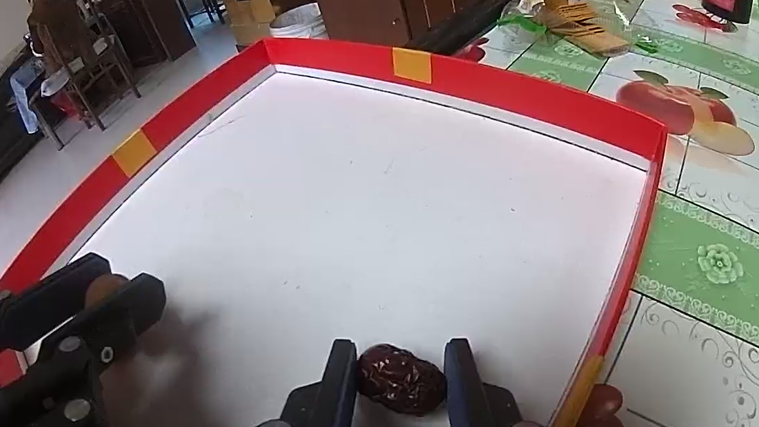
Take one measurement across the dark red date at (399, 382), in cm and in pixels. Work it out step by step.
Actual size ≈ 1.7 cm
Edge pixels: (387, 409), (413, 354)
Apparent size = sqrt((413 - 387)^2 + (409 - 354)^2) = 61 px
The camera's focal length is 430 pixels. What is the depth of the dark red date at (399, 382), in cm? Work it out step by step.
Depth = focal length * actual size / apparent size = 430 * 1.7 / 61 = 12.0 cm
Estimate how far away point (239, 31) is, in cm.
198.1
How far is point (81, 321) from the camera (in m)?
0.099
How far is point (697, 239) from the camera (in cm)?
14.8
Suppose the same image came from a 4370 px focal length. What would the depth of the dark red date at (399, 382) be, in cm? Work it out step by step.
Depth = focal length * actual size / apparent size = 4370 * 1.7 / 61 = 121.8 cm
